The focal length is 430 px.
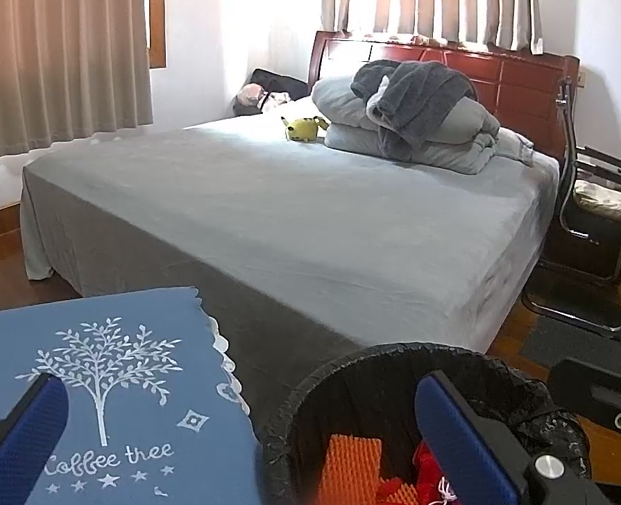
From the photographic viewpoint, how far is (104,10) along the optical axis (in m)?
1.89

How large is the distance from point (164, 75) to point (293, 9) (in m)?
1.15

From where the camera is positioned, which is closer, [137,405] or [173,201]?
[137,405]

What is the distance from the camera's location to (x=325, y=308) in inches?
28.71

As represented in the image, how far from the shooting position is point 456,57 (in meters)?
2.30

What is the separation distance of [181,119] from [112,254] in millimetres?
1829

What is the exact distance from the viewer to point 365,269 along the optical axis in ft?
2.63

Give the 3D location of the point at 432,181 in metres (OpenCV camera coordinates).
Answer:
(0.422, -0.240, 1.408)

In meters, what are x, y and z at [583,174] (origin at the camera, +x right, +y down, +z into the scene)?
(1.246, -0.349, 1.612)

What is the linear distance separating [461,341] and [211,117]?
263.1cm

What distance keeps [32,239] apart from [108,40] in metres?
1.24

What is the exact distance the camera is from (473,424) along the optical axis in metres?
0.09

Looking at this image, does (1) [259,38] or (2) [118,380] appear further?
(1) [259,38]

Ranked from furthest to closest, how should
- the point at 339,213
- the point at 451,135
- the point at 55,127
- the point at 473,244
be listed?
the point at 55,127 → the point at 451,135 → the point at 339,213 → the point at 473,244

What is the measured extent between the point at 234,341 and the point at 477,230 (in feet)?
2.16

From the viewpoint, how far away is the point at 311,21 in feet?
9.24

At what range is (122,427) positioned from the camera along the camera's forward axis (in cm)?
37.8

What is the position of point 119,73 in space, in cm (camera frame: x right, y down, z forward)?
(-106.7, -105.2, 213.2)

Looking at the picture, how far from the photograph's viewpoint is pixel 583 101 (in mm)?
1969

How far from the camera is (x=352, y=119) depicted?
1.73 meters

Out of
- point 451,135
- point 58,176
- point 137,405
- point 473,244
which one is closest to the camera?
point 137,405

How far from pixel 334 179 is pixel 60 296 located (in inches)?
44.61

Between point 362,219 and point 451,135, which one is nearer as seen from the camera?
point 362,219
